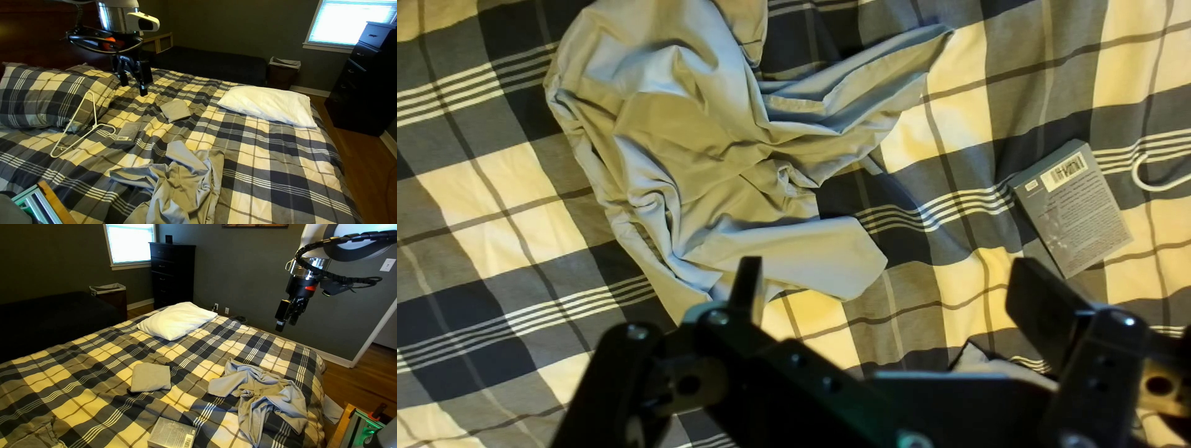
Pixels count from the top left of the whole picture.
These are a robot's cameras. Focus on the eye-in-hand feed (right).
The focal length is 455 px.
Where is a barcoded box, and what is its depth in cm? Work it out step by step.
Location: (1073, 213)
Edge pixels: (1038, 230), (1108, 186)
Size in pixels = sqrt((1108 - 1038)^2 + (230 - 186)^2) = 83 px
Real size: about 10.8 cm
Distance = focal length * real size / size in pixels = 455 * 10.8 / 83 = 59.2 cm
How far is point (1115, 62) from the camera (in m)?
0.59
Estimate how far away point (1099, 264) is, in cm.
69.6
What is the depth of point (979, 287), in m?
0.68
